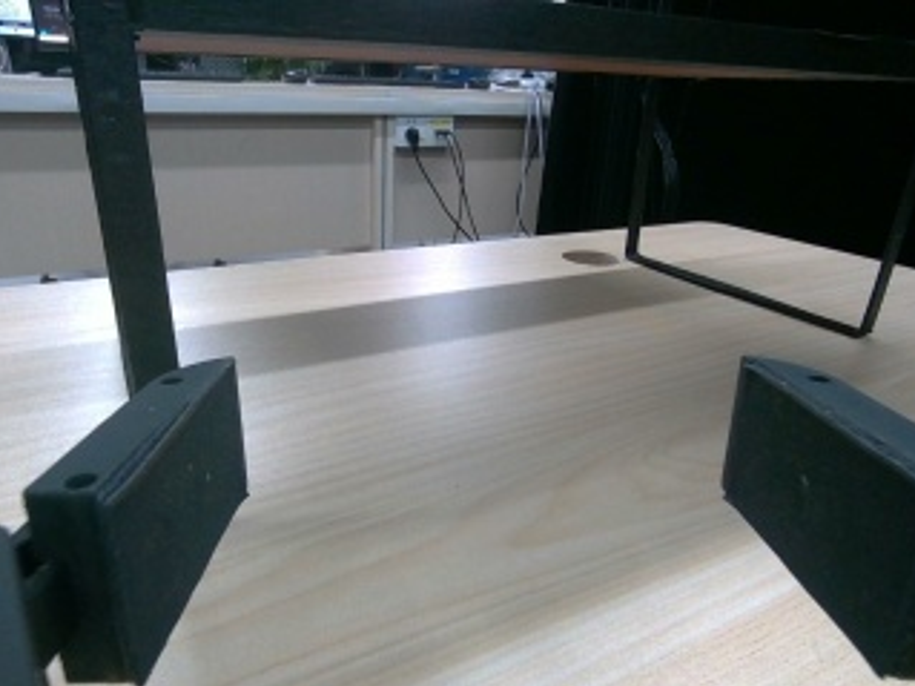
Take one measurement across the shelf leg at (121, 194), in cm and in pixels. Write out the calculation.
Real size ≈ 1.3 cm
Edges: (96, 198), (152, 191)
Size in the image = sqrt((152 - 96)^2 + (198 - 191)^2) = 56 px
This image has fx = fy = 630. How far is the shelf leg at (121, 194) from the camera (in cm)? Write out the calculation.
Distance = focal length * real size / size in the image = 630 * 1.3 / 56 = 14.6 cm
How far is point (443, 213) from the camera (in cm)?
170.4
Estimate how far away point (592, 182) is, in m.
1.465
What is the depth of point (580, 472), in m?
0.215
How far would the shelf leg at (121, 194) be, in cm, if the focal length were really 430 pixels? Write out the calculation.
Distance = focal length * real size / size in the image = 430 * 1.3 / 56 = 10.0 cm
